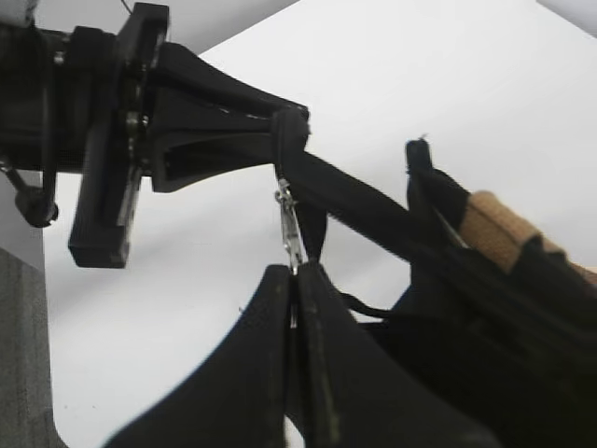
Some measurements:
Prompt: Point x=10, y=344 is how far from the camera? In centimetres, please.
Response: 132.8

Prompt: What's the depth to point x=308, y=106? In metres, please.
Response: 0.486

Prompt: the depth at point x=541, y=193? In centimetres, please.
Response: 34.8

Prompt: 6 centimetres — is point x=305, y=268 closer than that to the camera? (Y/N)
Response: N

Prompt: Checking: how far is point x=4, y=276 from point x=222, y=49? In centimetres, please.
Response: 130.7

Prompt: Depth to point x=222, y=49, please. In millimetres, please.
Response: 601

